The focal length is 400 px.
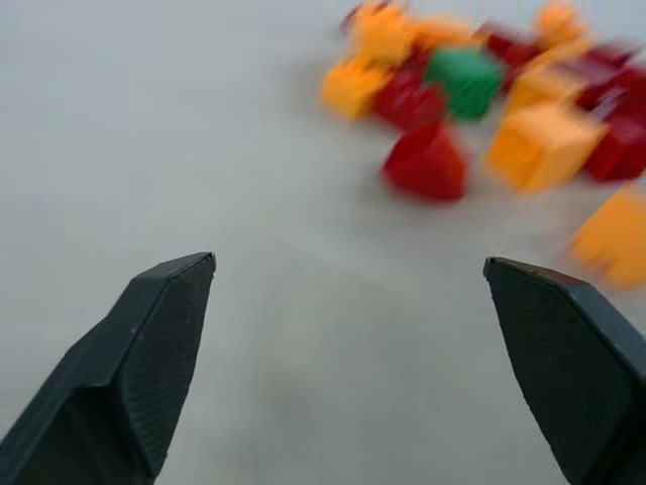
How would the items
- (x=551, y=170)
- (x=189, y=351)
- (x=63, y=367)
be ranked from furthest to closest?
(x=551, y=170), (x=189, y=351), (x=63, y=367)

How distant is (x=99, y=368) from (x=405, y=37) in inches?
10.32

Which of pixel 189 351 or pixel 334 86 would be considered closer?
pixel 189 351

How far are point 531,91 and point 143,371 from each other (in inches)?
10.36

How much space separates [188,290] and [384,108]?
188mm

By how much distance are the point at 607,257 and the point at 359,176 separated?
113 mm

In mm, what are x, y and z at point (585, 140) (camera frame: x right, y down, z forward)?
(135, -53, 203)

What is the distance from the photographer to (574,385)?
2.66 inches

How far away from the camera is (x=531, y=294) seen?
0.081m

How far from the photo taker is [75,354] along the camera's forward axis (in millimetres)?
60

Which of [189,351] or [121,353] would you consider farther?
[189,351]

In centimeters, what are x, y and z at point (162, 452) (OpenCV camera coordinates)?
(-2.8, 3.7, 6.9)

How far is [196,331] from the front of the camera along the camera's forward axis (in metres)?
0.088

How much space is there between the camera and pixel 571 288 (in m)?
0.072

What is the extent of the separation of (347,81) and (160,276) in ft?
0.644

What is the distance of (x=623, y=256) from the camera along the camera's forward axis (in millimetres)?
161

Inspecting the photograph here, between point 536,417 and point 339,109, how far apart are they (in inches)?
7.86

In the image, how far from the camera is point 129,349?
6.0 centimetres

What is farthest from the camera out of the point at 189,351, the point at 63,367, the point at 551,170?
the point at 551,170

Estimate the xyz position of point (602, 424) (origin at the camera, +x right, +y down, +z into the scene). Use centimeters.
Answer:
(4.4, 2.9, 6.2)

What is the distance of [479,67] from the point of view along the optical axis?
0.246 metres

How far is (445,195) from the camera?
0.188 m

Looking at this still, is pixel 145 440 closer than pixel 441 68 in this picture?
Yes
